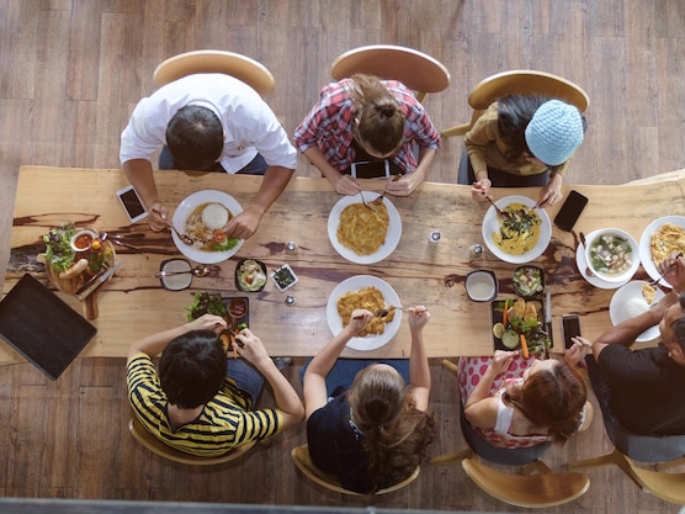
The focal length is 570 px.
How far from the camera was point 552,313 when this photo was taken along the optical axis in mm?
2320

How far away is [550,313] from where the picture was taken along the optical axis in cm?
230

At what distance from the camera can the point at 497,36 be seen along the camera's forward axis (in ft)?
12.0

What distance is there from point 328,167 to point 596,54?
2.27 meters

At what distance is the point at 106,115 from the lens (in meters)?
3.44

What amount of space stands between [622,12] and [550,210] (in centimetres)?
213

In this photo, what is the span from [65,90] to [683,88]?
3.85m

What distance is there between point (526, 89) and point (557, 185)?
45 centimetres

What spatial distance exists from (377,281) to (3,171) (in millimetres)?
2460

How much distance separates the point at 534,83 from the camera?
8.05ft

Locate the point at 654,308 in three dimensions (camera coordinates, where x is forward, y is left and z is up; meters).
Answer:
(2.27, -1.23, -0.20)

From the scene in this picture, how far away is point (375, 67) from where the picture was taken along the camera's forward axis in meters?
2.54

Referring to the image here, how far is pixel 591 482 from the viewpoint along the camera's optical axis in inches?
126

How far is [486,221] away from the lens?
2357 mm

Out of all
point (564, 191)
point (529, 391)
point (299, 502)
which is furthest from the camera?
point (299, 502)

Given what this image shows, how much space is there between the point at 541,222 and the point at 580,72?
1779mm

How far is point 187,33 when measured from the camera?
11.6ft

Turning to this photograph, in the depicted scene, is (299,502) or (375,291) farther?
(299,502)

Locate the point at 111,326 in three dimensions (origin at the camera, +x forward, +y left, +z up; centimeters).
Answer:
(218, 88, -26)

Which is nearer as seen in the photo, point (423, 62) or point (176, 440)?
point (176, 440)

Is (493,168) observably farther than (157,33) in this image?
No

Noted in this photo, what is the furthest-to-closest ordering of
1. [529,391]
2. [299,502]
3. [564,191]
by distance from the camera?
[299,502], [564,191], [529,391]

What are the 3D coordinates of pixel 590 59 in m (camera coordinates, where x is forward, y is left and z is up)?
(3.67, -1.58, 1.26)
